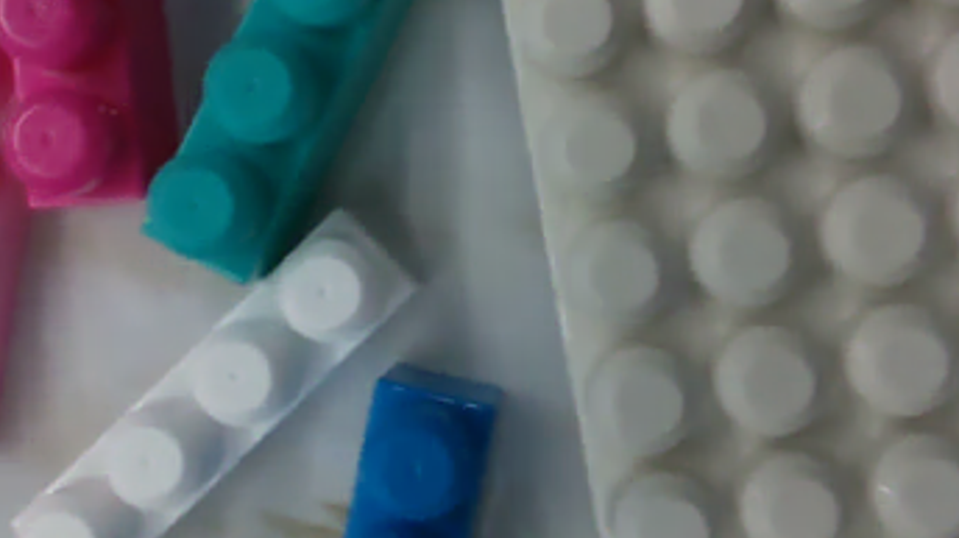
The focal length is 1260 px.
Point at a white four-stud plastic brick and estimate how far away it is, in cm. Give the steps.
Position in the image: (316, 308)
Endpoints: (168, 371), (247, 453)
Apparent span = √((247 − 168)² + (453 − 371)²) = 114 px
Actual span ≈ 3.1 cm
Distance from the camera = focal length × actual span ÷ apparent span = 1260 × 3.1 ÷ 114 = 34.3 cm
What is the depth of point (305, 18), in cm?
30.1
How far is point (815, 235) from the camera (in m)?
0.310
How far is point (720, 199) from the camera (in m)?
0.313
